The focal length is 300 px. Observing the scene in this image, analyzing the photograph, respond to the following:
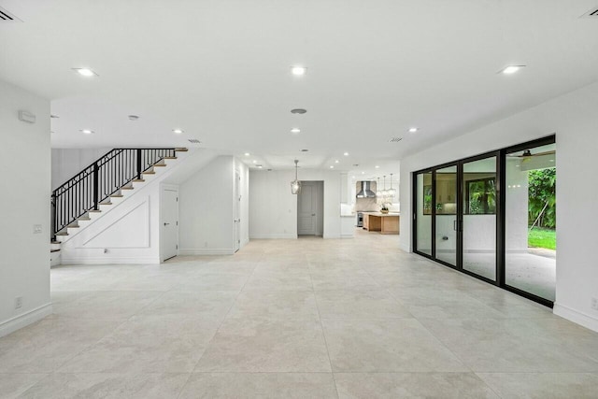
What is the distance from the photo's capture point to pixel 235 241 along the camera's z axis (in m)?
9.01

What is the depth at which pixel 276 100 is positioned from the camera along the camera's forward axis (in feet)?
13.0

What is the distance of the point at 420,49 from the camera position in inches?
104

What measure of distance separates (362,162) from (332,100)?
21.2 feet

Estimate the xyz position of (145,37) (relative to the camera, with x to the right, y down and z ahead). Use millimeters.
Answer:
(-1261, -1326, 2473)

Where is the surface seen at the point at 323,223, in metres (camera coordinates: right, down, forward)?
(1.05, 1.03, 12.74)

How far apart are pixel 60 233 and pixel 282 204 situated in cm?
729

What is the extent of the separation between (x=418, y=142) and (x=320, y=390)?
5.82 meters

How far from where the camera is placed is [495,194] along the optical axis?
17.2 feet

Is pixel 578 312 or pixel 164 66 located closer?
pixel 164 66

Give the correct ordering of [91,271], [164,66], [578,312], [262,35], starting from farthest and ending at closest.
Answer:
[91,271], [578,312], [164,66], [262,35]

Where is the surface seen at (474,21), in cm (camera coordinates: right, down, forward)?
(131, -134, 226)

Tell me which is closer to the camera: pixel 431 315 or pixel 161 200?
pixel 431 315

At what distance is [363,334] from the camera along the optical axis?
3.31 m

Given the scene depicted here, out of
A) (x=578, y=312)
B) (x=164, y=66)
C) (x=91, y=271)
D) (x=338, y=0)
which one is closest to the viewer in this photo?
(x=338, y=0)

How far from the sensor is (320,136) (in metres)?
6.14

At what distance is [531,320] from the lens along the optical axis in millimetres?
3697

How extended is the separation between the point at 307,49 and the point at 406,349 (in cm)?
297

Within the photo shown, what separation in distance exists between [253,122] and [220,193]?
3910 mm

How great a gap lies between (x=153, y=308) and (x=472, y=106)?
522cm

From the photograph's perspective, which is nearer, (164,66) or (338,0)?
(338,0)

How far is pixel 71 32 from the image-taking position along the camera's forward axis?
2410 mm

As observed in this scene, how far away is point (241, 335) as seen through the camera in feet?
10.7
